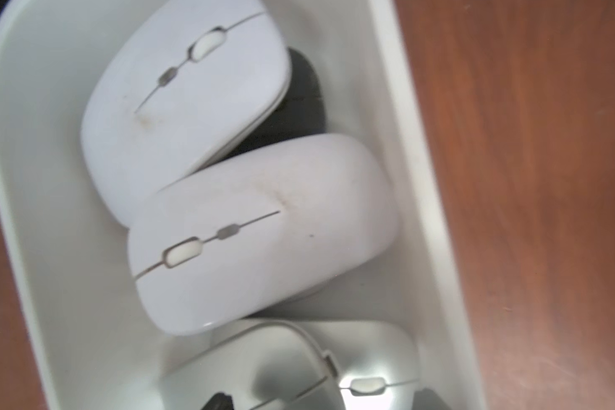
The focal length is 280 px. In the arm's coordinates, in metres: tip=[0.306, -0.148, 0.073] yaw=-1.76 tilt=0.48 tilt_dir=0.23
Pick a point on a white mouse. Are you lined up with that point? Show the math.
White mouse: pixel (196, 79)
Going straight down, the gripper lands at: (334, 376)
Offset right in the image ≈ -0.050 m
Offset up in the image ≈ 0.107 m
Image right, in the arm's axes = (cos(yaw), sin(yaw)) = (cos(-1.76), sin(-1.76)) = (-0.188, -0.982)
Image up, in the arm's axes = (-sin(yaw), cos(yaw)) = (0.982, -0.188)
Move = offset right × image right + offset up × image up = -0.050 × (-0.188, -0.982) + 0.107 × (0.982, -0.188) = (0.114, 0.029) m
Goal = tip + move = (0.306, -0.148) + (0.114, 0.029) = (0.420, -0.119) m
Length of the move = √(0.114² + 0.029²) = 0.118 m
Lined up (within 0.02 m)? 0.118 ≥ 0.02, so no
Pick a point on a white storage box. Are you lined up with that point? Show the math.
White storage box: pixel (103, 355)
Going straight down, the gripper lands at: (334, 376)
Offset right in the image ≈ -0.113 m
Offset up in the image ≈ -0.002 m
Image right, in the arm's axes = (cos(yaw), sin(yaw)) = (cos(-1.76), sin(-1.76)) = (-0.188, -0.982)
Image up, in the arm's axes = (-sin(yaw), cos(yaw)) = (0.982, -0.188)
Move = offset right × image right + offset up × image up = -0.113 × (-0.188, -0.982) + (-0.002) × (0.982, -0.188) = (0.019, 0.111) m
Goal = tip + move = (0.306, -0.148) + (0.019, 0.111) = (0.325, -0.037) m
Length of the move = √(0.019² + 0.111²) = 0.113 m
Lined up (within 0.02 m)? 0.113 ≥ 0.02, so no
